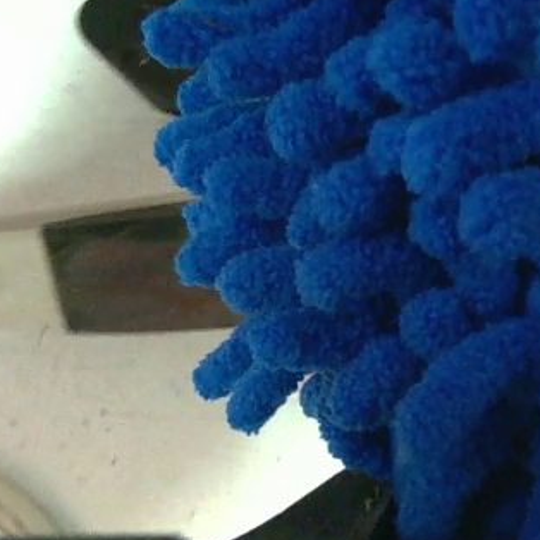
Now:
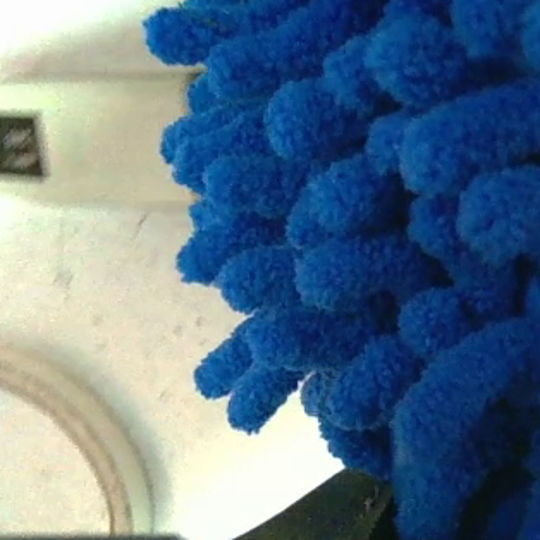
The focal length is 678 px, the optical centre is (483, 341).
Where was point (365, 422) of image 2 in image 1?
on the gripper
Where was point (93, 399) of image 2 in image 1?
[17, 493]
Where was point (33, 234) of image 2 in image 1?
out of view
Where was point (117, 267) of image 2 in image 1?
[25, 374]
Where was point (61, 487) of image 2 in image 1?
out of view
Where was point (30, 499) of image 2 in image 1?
out of view
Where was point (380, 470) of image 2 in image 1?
on the gripper
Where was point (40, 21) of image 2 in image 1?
out of view
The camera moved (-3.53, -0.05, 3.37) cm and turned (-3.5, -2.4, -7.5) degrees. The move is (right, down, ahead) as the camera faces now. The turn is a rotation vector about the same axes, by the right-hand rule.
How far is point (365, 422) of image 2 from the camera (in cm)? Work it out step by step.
Match in image 1: it moves with the camera, so can't triangulate
Estimated depth ≈ 8.2 cm
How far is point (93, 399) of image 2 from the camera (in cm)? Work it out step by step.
Match in image 1: (17, 493)
Lens distortion: too large to triangulate
Estimated depth ≈ 20.1 cm
